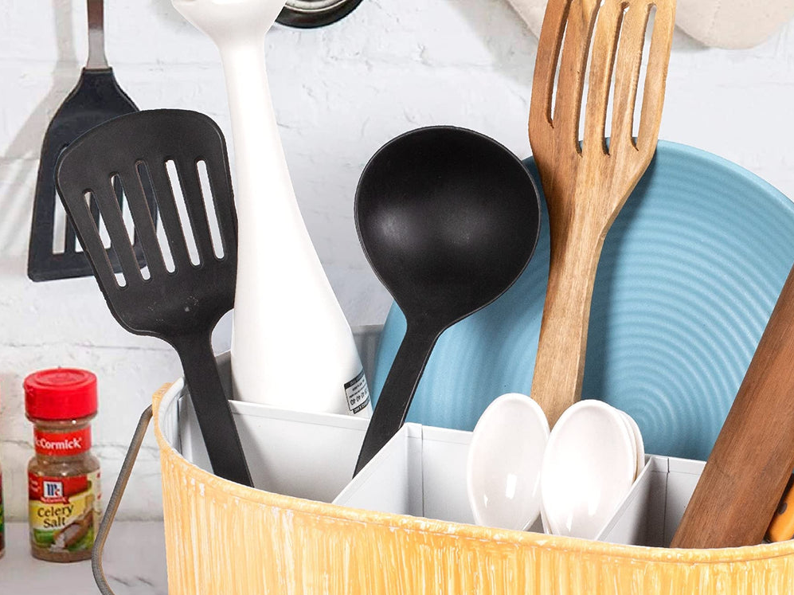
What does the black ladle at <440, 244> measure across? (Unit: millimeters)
91 mm

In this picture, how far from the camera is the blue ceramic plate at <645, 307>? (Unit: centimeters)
106.3 cm

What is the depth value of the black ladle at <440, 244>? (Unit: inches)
40.0 in

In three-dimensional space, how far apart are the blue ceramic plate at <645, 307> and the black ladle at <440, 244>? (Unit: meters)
0.125 m

